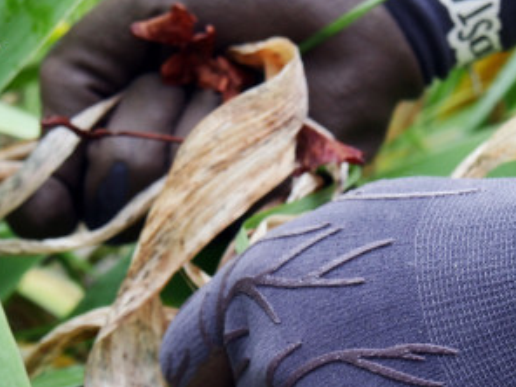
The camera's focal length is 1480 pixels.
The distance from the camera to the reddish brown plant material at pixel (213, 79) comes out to 19 inches.
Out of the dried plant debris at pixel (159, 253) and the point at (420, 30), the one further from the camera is the point at (420, 30).
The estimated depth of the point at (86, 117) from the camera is 18 inches.
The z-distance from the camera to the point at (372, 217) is 16 inches.
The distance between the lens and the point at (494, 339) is 15 inches.
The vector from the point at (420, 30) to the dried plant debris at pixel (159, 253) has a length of 5 inches.
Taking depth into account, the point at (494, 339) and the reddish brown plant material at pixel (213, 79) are 6 inches apart.
